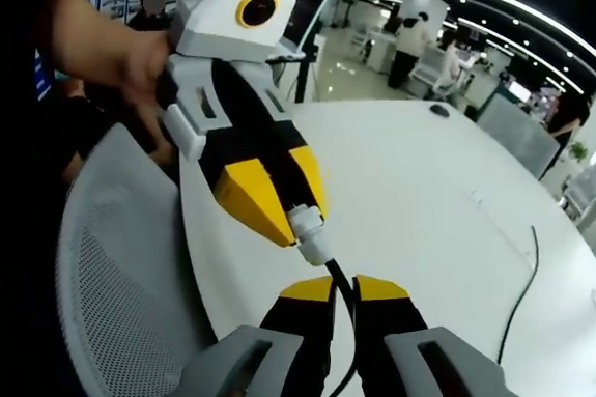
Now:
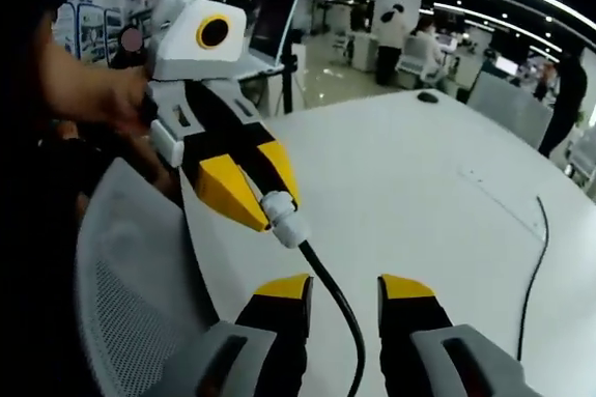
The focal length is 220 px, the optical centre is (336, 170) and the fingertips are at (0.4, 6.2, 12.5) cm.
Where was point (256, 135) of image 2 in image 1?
[288, 136]
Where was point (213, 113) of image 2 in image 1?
[241, 104]
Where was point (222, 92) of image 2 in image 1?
[253, 79]
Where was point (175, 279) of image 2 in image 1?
[162, 259]
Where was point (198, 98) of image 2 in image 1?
[226, 83]
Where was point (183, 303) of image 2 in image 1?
[169, 285]
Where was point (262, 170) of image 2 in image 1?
[292, 180]
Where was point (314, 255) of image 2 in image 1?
[339, 271]
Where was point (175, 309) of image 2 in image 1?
[160, 291]
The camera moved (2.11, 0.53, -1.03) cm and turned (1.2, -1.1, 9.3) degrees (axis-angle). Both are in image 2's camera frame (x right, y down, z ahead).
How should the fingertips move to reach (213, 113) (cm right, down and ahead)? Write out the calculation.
Match in image 1: (241, 104)
Lens distortion: too large to triangulate
Depth ≈ 14.6 cm
Right of the camera ≈ -9.5 cm
Down from the camera ≈ -4.4 cm
Offset = (right, down, depth) − fingertips = (-9.5, -4.4, 14.6) − (0.4, 6.2, 12.5) = (-9.9, -10.6, 2.1) cm
Would closing now pinch that exact spot? no
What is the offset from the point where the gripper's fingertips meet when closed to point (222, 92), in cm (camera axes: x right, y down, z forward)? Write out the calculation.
Match in image 1: (253, 79)
Lens distortion: too large to triangulate
Depth ≈ 15.3 cm
Right of the camera ≈ -9.3 cm
Down from the camera ≈ -6.4 cm
Offset = (right, down, depth) − fingertips = (-9.3, -6.4, 15.3) − (0.4, 6.2, 12.5) = (-9.7, -12.6, 2.8) cm
Would closing now pinch that exact spot? no
